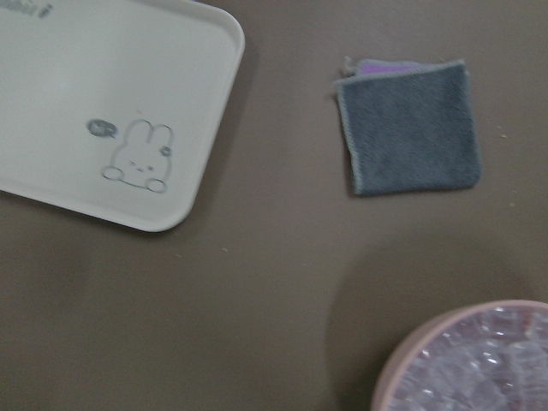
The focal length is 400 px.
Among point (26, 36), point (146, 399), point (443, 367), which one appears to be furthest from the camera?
point (26, 36)

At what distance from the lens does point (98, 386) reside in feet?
1.123

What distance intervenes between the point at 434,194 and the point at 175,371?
0.943 ft

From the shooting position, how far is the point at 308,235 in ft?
1.207

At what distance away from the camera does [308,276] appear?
1.193 feet

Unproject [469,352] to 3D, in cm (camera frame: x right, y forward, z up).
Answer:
(14.5, 29.5, -11.1)

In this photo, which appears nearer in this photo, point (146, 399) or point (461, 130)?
point (146, 399)

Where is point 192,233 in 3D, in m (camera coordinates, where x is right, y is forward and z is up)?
(-0.076, 0.362, -0.027)

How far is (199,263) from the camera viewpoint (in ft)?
1.178

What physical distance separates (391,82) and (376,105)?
0.028 m

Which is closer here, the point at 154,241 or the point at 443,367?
the point at 443,367

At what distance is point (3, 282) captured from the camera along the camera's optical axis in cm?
34.8

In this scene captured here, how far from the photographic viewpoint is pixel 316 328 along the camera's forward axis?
358 mm

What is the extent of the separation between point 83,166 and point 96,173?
0.044ft

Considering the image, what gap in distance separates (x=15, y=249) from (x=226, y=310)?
0.195 meters

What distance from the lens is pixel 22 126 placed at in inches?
14.33

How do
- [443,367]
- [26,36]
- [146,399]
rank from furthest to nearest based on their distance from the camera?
1. [26,36]
2. [146,399]
3. [443,367]

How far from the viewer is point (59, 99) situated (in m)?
0.369

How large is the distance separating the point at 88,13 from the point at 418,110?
0.330m

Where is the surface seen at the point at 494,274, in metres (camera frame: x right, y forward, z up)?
(0.207, 0.373, -0.066)

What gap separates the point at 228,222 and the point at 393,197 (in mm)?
158

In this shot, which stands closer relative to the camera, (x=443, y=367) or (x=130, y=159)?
(x=443, y=367)

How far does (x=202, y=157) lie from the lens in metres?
0.366
